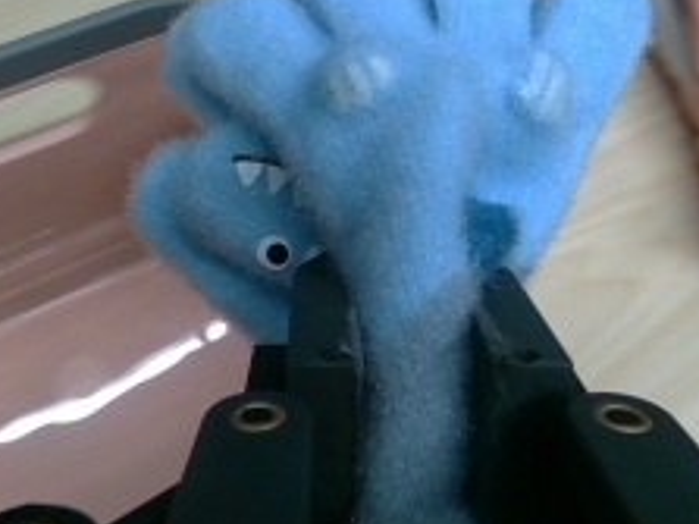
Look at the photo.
Query: Which is the more faraway one, the spot at pixel (656,196) or the spot at pixel (531,167)?
1: the spot at pixel (531,167)
2: the spot at pixel (656,196)
Result: 2
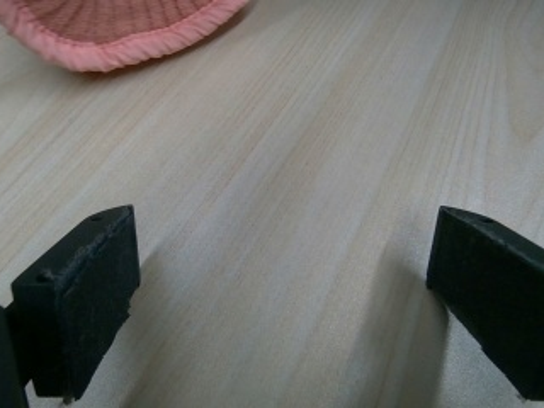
Query: Which is the more faraway one, the spot at pixel (463,218) or the spot at pixel (289,97)?
1: the spot at pixel (289,97)
2: the spot at pixel (463,218)
Result: 1
